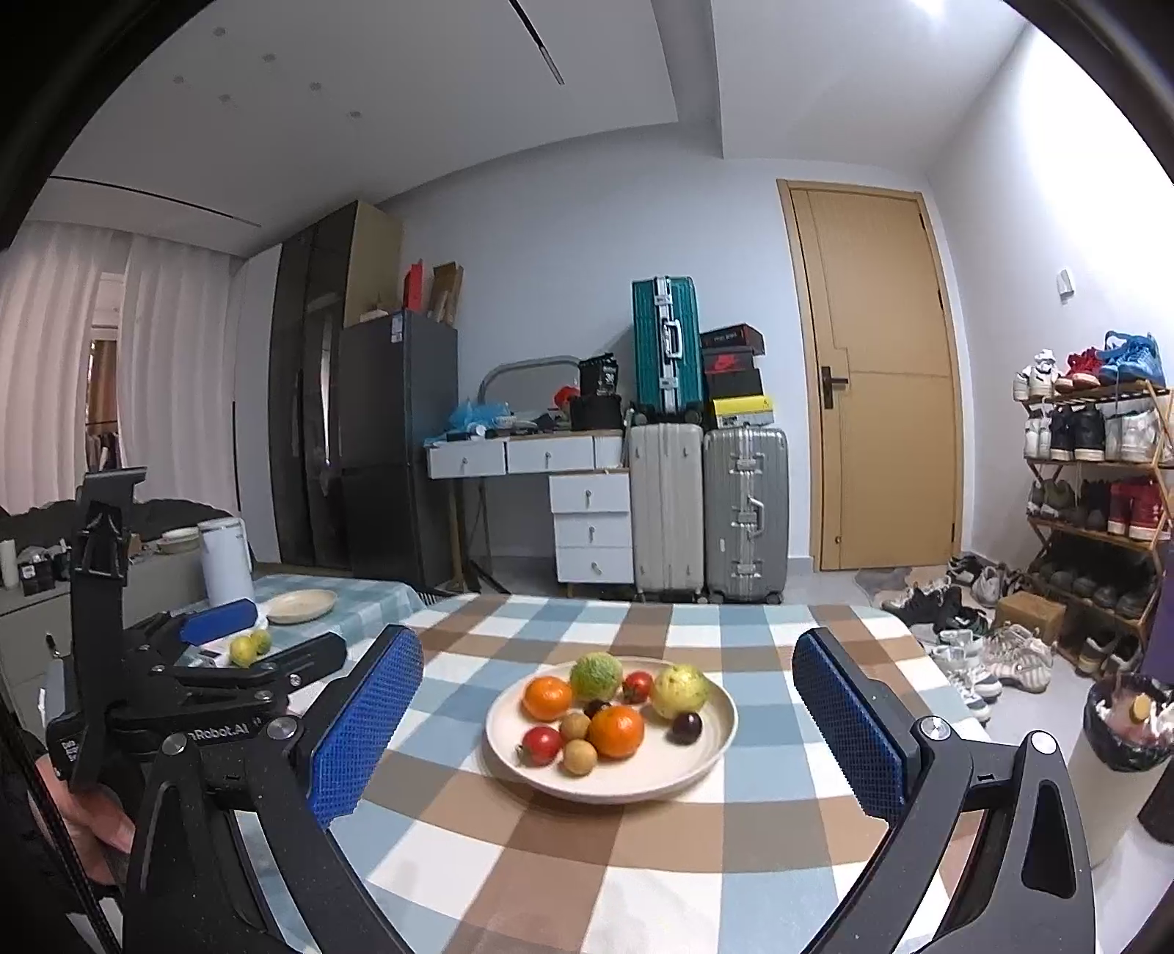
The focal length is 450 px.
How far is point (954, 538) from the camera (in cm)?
203.4
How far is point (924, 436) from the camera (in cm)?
200.7
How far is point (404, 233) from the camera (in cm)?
245.5
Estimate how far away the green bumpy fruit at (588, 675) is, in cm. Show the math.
Real size ≈ 4.7 cm
Edge pixels: (569, 675), (622, 675)
Apparent size = 622 − 569 = 53 px
Distance = focal length × real size ÷ apparent size = 450 × 4.7 ÷ 53 = 39.9 cm
